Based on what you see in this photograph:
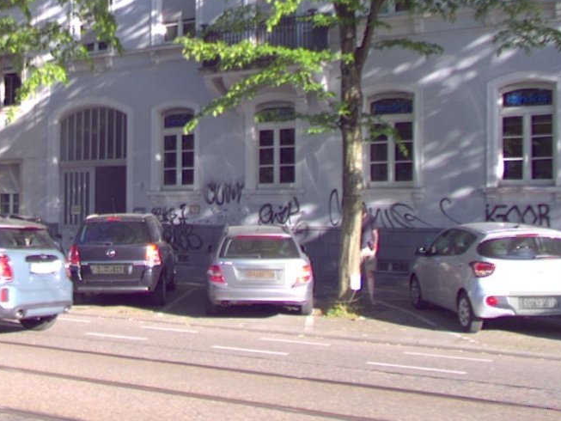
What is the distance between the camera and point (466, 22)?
1872cm

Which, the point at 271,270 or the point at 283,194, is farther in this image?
the point at 283,194

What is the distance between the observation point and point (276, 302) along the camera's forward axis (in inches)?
532

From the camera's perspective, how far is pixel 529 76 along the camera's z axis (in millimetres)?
18234

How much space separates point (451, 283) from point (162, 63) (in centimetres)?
1066

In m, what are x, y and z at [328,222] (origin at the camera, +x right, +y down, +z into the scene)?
(0.98, 0.24, 19.77)

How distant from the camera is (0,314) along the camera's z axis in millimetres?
10021

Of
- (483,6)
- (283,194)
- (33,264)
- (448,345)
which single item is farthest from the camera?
(283,194)

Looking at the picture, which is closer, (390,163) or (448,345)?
(448,345)

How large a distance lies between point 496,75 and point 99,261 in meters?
10.7

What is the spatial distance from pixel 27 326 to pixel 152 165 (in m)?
12.1

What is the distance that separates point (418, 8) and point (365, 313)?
19.1ft

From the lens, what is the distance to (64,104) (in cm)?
2288

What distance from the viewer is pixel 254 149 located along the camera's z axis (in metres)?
20.6

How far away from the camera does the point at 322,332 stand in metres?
13.1

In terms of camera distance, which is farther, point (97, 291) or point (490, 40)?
point (490, 40)

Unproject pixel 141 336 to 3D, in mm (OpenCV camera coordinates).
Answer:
(-1974, 1744, 12103)

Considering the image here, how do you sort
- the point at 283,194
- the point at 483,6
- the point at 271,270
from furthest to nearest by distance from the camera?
the point at 283,194 → the point at 483,6 → the point at 271,270

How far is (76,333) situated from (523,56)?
1106cm

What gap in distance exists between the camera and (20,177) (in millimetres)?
23419

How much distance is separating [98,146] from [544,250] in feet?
49.8

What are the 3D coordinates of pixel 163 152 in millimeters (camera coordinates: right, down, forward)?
(-2992, -1453, 21895)

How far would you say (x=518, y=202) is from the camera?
1832 centimetres
